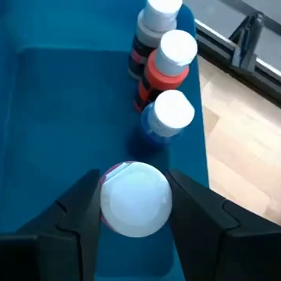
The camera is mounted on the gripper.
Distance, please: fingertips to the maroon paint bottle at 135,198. 0.018 meters
